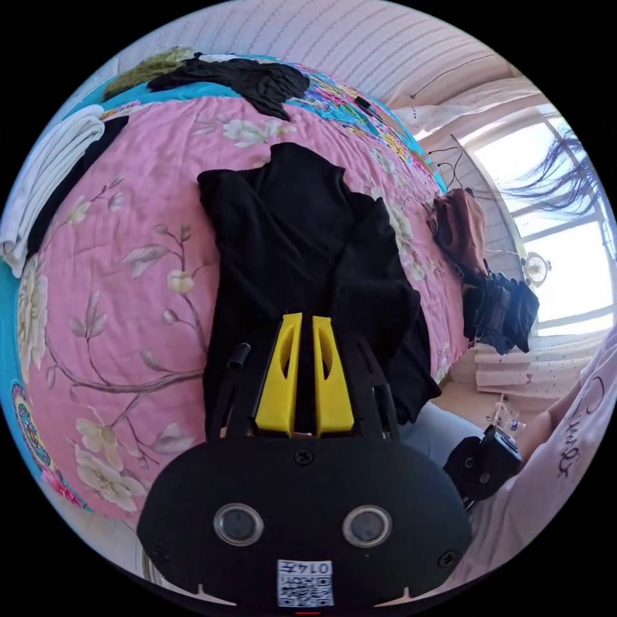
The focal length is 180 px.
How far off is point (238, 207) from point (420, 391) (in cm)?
49.3

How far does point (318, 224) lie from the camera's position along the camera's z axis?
0.28 m

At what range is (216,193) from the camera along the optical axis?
0.17 m

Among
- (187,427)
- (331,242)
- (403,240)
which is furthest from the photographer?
(403,240)

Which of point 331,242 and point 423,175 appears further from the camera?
point 423,175

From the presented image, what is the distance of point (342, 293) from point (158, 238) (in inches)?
10.40

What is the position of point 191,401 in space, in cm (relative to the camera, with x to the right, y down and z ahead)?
(-13.7, 9.8, 16.4)

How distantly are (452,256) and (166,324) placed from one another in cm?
81.9

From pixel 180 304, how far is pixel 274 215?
0.574ft

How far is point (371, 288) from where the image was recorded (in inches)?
10.53

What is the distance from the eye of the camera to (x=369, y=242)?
1.032ft

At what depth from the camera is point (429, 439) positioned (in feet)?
1.28

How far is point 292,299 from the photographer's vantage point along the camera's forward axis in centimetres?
23.5

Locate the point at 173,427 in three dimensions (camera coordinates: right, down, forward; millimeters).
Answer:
(-160, 130, 148)

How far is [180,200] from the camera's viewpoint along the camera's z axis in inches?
7.00

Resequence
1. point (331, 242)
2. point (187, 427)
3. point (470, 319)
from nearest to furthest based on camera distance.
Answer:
point (187, 427)
point (331, 242)
point (470, 319)

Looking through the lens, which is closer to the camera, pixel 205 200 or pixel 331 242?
pixel 205 200

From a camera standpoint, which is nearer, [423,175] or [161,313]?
[161,313]

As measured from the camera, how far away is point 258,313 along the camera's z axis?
8.07 inches

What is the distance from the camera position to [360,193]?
0.36 m

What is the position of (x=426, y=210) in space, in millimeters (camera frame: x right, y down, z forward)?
(446, -408, 552)

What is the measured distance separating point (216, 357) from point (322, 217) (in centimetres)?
27.0

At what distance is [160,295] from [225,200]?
0.434 ft
